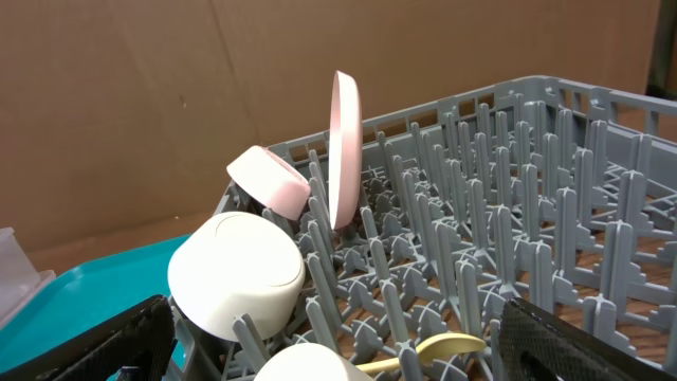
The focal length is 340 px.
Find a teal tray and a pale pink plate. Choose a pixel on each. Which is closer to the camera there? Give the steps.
Teal tray: pixel (111, 282), depth ≈ 51.4 cm
Pale pink plate: pixel (346, 112), depth ≈ 33.5 cm
Compare the depths: 33.5 < 51.4
Answer: pale pink plate
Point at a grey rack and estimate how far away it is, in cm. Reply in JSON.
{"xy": [485, 160], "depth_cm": 45.2}
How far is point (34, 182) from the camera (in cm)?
64.7
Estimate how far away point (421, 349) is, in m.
0.239
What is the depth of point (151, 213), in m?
0.672
